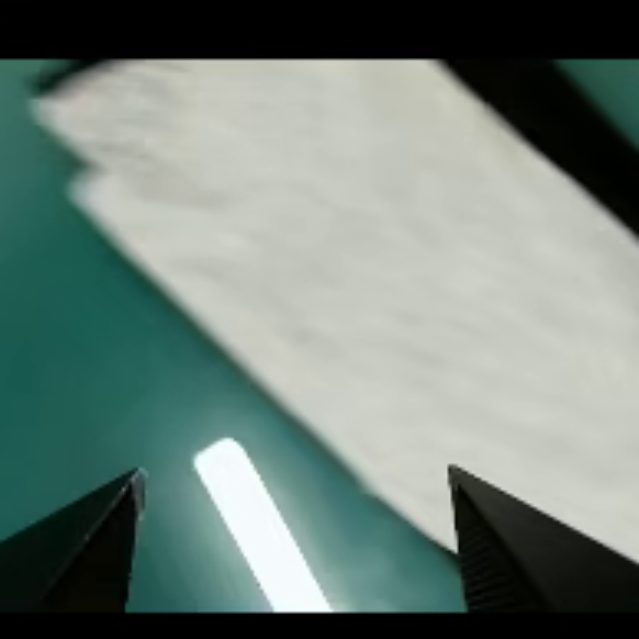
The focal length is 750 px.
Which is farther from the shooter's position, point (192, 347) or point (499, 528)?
point (192, 347)

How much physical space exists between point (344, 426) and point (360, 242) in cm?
9.6

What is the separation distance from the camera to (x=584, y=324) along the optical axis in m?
0.384

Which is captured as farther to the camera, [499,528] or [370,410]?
[370,410]

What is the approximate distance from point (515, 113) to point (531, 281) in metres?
0.085

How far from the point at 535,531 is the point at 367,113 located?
0.304m

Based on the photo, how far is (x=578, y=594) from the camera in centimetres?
10.8

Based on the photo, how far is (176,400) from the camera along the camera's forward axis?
0.404 metres

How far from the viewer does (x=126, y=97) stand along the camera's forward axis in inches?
16.21

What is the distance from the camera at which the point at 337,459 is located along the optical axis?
1.288 feet

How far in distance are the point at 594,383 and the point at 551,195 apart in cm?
9.5

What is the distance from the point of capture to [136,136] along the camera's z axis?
1.343 ft

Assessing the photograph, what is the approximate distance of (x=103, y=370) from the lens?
1.327ft

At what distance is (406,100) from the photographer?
398 mm

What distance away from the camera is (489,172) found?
393 mm

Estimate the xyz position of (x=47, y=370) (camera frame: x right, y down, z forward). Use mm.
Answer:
(-149, 28, 403)

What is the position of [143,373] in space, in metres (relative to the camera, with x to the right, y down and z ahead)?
(-0.096, 0.029, 0.405)

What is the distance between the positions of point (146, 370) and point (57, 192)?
0.110 metres

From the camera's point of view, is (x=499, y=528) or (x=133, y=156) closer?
(x=499, y=528)

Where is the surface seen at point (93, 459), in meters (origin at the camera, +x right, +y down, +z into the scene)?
(-0.123, 0.076, 0.401)

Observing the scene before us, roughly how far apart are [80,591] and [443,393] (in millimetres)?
280
